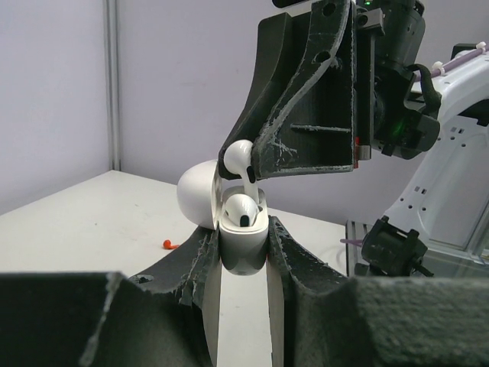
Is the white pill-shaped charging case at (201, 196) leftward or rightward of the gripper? Pretty sure it's left.
